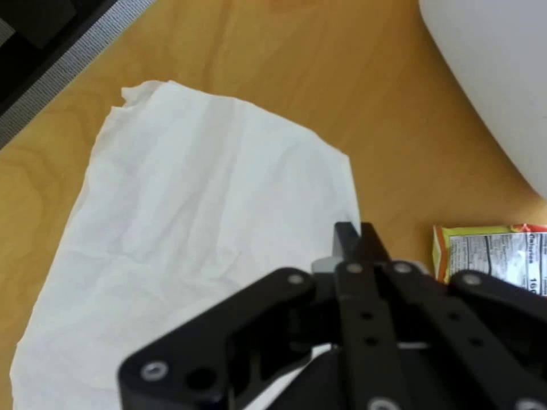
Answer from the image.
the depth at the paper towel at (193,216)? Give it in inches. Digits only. 9.4
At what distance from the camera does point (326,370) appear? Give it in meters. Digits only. 0.087
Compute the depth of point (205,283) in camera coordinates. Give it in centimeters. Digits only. 24.3
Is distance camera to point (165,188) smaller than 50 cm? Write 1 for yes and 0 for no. 1
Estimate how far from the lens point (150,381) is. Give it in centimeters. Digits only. 8.2
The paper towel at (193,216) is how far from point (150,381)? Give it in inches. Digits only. 6.4
